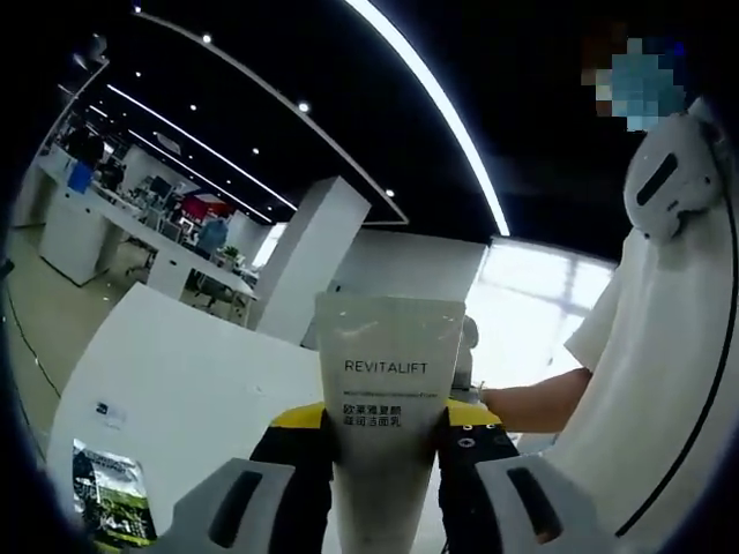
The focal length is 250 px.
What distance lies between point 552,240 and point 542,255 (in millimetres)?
324

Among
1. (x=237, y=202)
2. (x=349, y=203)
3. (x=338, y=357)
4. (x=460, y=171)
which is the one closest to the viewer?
(x=338, y=357)

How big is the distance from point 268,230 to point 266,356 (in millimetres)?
5403

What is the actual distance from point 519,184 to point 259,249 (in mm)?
5449

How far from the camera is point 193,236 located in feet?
11.25

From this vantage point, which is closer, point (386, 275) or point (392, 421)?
point (392, 421)

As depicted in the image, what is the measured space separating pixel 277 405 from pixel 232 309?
3.08 metres

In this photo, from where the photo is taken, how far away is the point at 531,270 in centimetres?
244.3

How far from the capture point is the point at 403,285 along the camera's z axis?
3.31 m

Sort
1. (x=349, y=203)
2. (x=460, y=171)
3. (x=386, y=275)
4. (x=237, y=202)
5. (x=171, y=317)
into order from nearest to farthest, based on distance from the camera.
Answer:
(x=171, y=317) → (x=460, y=171) → (x=349, y=203) → (x=386, y=275) → (x=237, y=202)

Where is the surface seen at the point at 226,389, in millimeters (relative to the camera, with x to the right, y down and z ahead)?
(-377, 237, 479)

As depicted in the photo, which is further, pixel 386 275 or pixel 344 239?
pixel 386 275

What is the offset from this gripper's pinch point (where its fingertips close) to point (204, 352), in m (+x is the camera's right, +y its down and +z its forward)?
(-0.523, 0.128, 0.453)

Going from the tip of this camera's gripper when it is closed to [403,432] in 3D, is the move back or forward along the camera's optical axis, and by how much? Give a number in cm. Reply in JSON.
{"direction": "back", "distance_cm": 3.3}

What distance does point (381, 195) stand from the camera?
10.130 feet

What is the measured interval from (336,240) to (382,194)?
86.8 cm

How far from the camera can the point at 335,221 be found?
2988 mm

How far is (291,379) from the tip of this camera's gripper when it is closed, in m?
0.78

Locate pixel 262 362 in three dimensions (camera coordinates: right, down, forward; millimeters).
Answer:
(-425, 252, 783)

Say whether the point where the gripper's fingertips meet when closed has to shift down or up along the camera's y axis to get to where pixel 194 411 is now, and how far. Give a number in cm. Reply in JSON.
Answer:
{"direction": "down", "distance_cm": 17.8}

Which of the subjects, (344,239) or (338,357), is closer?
(338,357)

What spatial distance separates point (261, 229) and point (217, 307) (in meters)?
3.12

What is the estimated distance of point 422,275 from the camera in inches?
127.02

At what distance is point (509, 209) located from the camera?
2.42 metres

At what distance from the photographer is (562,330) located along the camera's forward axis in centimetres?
200.9

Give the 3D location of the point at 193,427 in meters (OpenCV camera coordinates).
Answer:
(-0.330, 0.237, 0.285)

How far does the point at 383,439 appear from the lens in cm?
9.1
